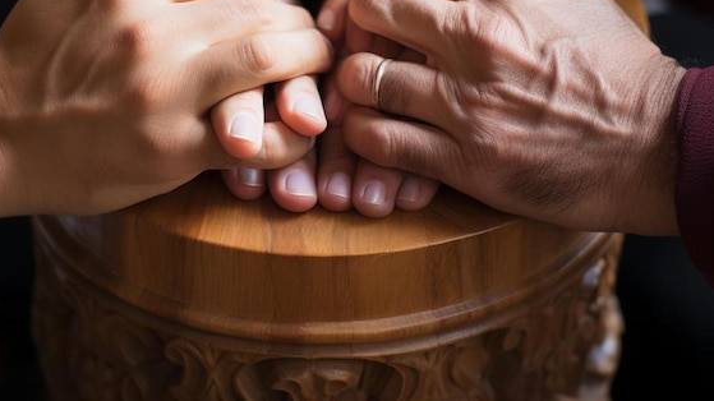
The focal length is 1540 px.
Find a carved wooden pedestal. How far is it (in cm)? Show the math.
Position in the image: (321, 302)
Opposite edges: (35, 302), (617, 312)
Span in pixels = sqrt((617 - 35)^2 + (312 - 302)^2) = 582 px
Physical span: about 23.6 cm
Distance = focal length * physical span / span in pixels = 1540 * 23.6 / 582 = 62.4 cm
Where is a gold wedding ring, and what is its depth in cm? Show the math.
Position in the image: (378, 82)
Opposite edges: (374, 107), (383, 59)
Span in pixels = sqrt((383 - 374)^2 + (107 - 59)^2) = 49 px
Physical span: about 2.1 cm
Distance = focal length * physical span / span in pixels = 1540 * 2.1 / 49 = 66.0 cm
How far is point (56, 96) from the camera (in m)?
0.625
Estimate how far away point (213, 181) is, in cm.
64.4
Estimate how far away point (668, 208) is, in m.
0.615
